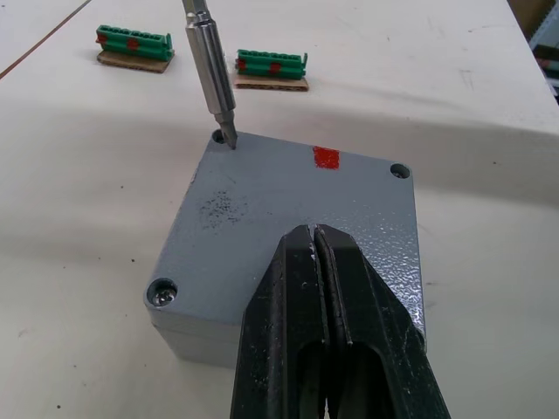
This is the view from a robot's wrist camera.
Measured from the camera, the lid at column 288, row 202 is 4.3 inches away.
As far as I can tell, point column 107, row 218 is 6.3 inches from the camera.
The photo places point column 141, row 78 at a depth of 8.8 inches.
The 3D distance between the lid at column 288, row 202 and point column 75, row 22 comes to 9.8 inches.
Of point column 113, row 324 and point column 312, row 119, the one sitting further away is point column 312, row 119.
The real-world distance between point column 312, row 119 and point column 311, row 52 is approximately 3.1 inches.
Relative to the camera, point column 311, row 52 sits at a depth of 10.5 inches.
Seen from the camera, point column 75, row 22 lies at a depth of 9.9 inches.
